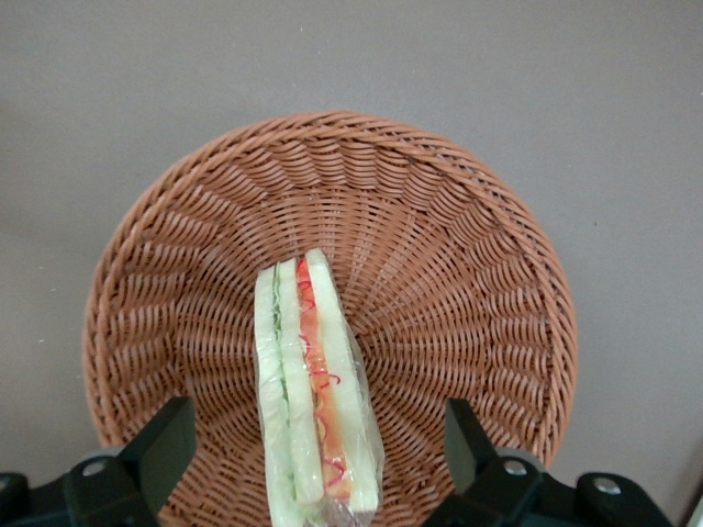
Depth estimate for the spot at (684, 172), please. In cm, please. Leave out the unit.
29.6
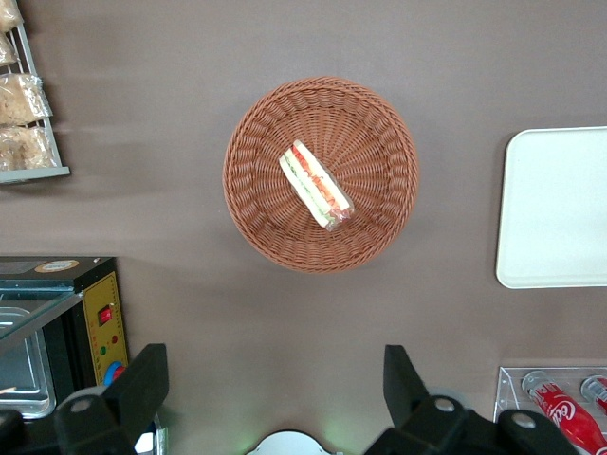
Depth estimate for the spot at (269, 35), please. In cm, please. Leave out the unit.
55.8
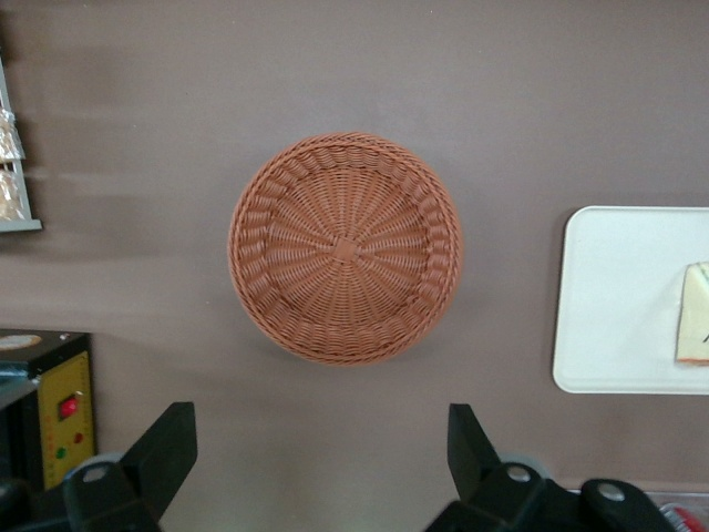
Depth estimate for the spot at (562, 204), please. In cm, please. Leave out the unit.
58.0
